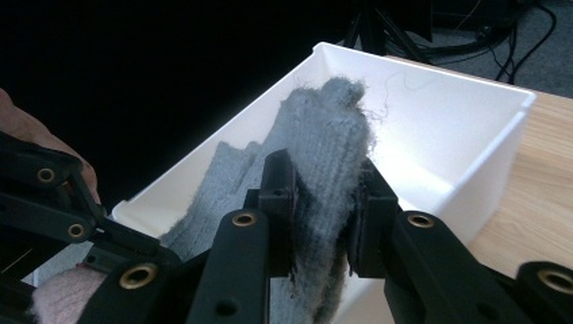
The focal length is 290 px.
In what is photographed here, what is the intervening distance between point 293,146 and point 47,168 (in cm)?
8.8

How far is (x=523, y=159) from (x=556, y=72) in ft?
3.741

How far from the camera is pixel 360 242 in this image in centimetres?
7.9

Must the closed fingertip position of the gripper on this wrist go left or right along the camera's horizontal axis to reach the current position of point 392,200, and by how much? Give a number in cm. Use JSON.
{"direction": "right", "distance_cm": 1.8}

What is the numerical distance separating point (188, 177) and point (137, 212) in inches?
2.30

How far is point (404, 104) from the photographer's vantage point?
11.67 inches

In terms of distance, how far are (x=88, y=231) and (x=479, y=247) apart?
0.316 m

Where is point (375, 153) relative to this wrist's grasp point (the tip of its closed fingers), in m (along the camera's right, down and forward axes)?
(0.107, -0.018, 0.271)

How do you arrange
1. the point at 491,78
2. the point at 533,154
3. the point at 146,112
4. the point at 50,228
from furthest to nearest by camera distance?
the point at 491,78
the point at 146,112
the point at 533,154
the point at 50,228

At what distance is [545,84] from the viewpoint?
1086mm

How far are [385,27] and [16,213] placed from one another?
1.487 metres

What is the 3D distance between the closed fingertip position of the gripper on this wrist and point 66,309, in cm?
10.6

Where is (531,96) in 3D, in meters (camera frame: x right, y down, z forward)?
(0.162, -0.043, 0.192)

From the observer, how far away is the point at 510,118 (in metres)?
0.216

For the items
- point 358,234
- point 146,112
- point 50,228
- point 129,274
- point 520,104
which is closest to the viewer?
point 129,274

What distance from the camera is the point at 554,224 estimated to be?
27.2 centimetres

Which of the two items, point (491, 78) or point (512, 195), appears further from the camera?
point (491, 78)

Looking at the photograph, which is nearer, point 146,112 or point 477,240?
point 477,240

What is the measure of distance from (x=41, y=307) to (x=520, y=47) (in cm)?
165.8

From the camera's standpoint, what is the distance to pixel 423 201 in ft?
1.058

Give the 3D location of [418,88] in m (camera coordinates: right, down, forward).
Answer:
(0.121, -0.067, 0.267)

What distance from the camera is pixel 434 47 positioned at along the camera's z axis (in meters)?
1.366

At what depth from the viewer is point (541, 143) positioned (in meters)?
0.324

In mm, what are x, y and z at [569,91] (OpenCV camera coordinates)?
(1005, -250, 1037)

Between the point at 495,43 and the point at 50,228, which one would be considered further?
the point at 495,43

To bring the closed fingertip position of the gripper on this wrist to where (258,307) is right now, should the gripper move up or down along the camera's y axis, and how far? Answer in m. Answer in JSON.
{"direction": "down", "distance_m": 0.017}

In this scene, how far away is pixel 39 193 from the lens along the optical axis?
0.349 ft
